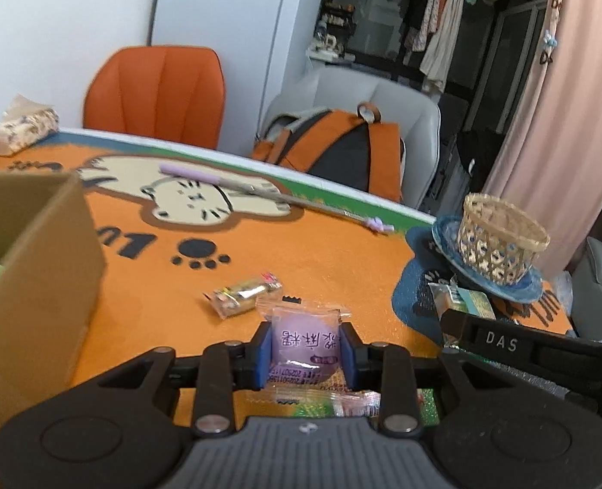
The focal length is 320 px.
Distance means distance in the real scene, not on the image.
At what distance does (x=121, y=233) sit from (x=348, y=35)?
9.768 ft

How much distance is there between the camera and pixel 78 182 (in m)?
0.155

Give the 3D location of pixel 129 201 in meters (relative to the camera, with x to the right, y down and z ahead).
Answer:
(-0.195, -0.050, 0.326)

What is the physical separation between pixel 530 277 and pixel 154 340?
396 millimetres

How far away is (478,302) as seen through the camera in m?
0.231

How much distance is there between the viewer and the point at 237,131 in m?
1.044

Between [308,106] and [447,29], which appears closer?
[308,106]

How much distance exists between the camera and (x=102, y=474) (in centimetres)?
3.8

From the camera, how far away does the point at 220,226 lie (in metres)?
0.323

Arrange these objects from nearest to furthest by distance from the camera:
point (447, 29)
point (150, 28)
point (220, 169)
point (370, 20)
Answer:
point (220, 169), point (150, 28), point (447, 29), point (370, 20)

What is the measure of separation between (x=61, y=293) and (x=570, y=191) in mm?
1897

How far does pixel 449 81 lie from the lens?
2538 millimetres

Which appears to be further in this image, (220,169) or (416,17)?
(416,17)

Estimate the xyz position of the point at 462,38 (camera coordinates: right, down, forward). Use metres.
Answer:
(1.505, -1.962, 2.285)

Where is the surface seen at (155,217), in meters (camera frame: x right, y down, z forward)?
(-0.152, -0.029, 0.312)

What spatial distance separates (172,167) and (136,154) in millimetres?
105

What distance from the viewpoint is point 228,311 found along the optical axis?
22.1 centimetres

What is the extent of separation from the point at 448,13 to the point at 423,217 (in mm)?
2228

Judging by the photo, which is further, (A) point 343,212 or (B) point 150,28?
(B) point 150,28

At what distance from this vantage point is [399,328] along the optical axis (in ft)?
0.829

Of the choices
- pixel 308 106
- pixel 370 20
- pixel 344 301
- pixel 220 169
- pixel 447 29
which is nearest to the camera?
pixel 344 301

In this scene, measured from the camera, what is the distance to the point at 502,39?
6.654 ft

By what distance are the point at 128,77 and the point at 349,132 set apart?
2.397 ft
